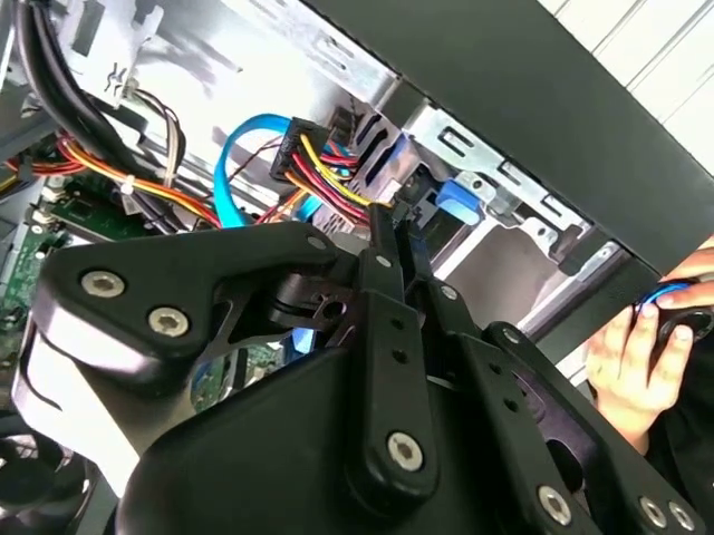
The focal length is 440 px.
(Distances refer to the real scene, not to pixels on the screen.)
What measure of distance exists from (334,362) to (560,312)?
5.17 inches

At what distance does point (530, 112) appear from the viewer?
0.13 meters

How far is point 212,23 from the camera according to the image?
10.26 inches

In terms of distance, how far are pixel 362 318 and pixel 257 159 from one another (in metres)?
0.24

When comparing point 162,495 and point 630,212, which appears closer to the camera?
point 162,495

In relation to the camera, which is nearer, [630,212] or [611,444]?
[611,444]

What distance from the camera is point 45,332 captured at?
2.68 inches

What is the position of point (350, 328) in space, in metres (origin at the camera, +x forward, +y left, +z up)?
(0.097, 0.001, -0.014)

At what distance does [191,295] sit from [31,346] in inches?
1.04

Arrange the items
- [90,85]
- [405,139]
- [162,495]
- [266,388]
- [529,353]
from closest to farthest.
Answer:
[162,495] < [266,388] < [529,353] < [405,139] < [90,85]

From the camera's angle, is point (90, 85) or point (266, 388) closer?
point (266, 388)

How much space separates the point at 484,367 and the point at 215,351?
58mm

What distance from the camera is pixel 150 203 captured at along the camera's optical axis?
23.4cm

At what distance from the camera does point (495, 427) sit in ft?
0.25

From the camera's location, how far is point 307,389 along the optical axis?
2.99 inches

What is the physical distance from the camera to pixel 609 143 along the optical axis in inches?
5.48

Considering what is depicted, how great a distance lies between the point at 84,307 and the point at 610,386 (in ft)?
1.54

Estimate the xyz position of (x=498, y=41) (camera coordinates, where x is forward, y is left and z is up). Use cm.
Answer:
(12.1, -3.9, 6.2)

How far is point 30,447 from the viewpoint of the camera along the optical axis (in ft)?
1.11

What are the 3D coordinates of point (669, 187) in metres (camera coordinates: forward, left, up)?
(0.150, -0.108, 0.027)

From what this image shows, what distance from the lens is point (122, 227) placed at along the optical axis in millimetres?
290

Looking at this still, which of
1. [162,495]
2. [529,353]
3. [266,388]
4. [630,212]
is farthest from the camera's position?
[630,212]

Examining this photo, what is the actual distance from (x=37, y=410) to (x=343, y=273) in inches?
2.85
